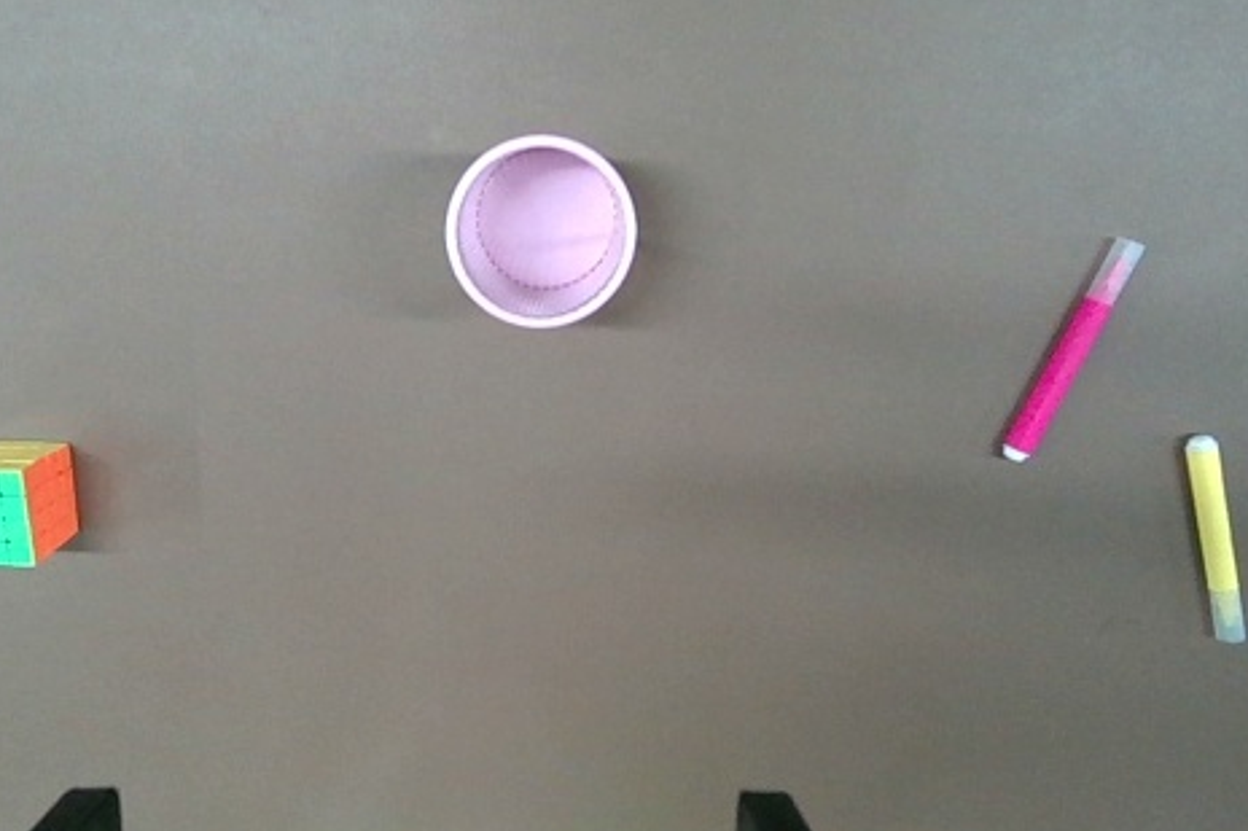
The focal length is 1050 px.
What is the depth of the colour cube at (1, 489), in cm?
63.5
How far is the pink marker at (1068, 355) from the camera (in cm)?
56.1
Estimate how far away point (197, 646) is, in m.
0.682
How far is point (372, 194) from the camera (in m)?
0.589
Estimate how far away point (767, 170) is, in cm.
56.9
